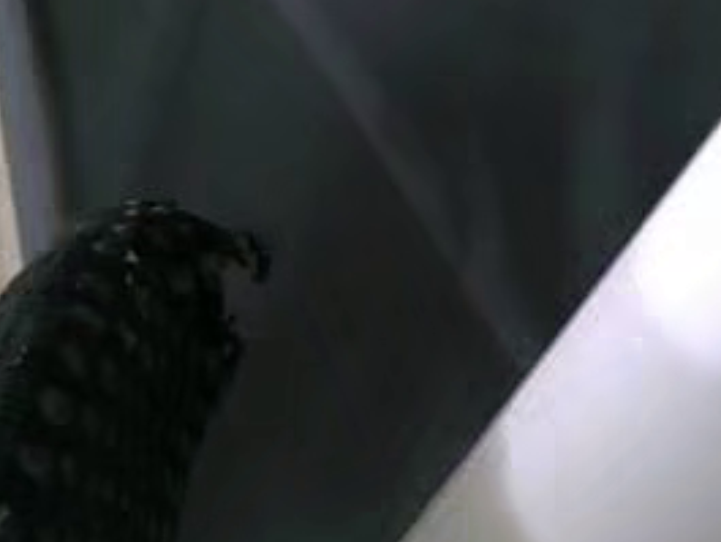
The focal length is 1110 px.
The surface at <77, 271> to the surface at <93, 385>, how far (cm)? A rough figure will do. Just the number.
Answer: 1
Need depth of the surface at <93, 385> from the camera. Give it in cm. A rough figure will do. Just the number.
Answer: 7
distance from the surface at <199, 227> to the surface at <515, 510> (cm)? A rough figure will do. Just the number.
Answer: 4
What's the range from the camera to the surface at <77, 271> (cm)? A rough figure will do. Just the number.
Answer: 8
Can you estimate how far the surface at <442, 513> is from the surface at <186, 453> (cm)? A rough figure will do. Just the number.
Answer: 2
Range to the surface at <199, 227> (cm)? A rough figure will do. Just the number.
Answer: 9
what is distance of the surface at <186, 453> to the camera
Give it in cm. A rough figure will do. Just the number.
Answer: 8
